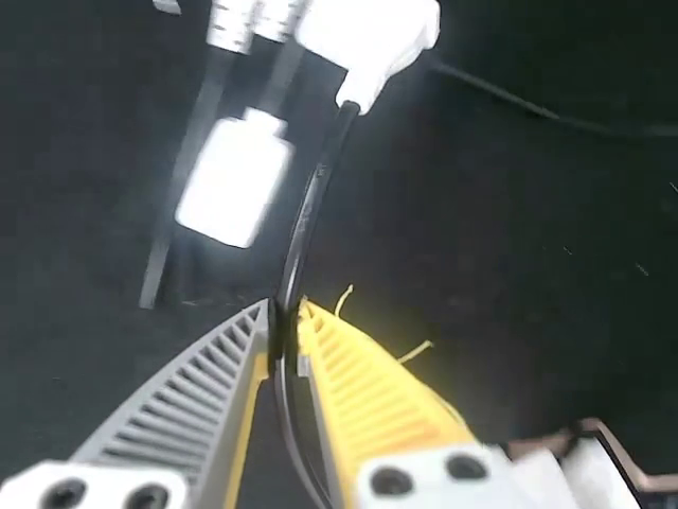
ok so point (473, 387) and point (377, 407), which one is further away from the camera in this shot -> Point (473, 387)
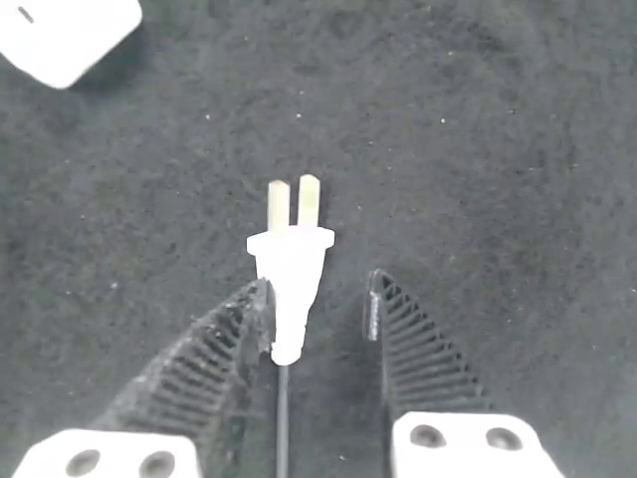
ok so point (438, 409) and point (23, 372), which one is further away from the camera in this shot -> Point (23, 372)
